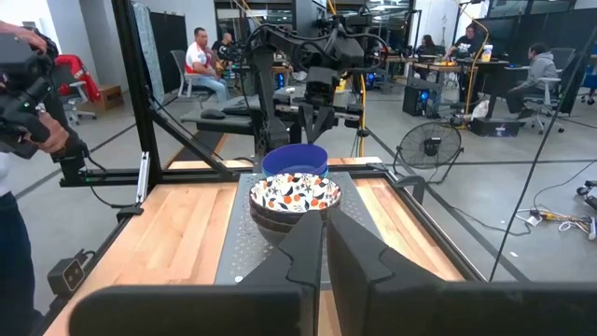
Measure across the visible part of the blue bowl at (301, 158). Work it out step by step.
Actual size ≈ 12.0 cm
Edge pixels: (263, 160), (326, 159)
Apparent size = √((326 − 263)² + (160 − 159)²) = 63 px
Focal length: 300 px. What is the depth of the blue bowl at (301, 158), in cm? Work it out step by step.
Depth = focal length × actual size ÷ apparent size = 300 × 12.0 ÷ 63 = 57.1 cm
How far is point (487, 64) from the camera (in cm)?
423.3
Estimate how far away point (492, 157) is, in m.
3.489
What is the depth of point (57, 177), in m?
2.871
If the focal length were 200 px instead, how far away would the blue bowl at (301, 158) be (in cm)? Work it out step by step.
Depth = focal length × actual size ÷ apparent size = 200 × 12.0 ÷ 63 = 38.1 cm
